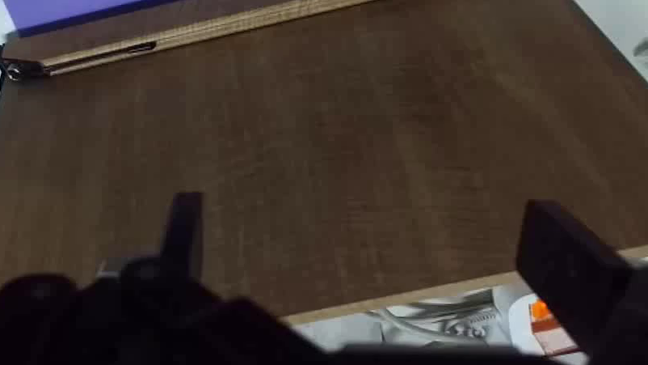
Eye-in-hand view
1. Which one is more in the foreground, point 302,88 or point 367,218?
Point 367,218.
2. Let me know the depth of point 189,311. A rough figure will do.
4 inches.
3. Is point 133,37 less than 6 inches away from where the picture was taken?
No.
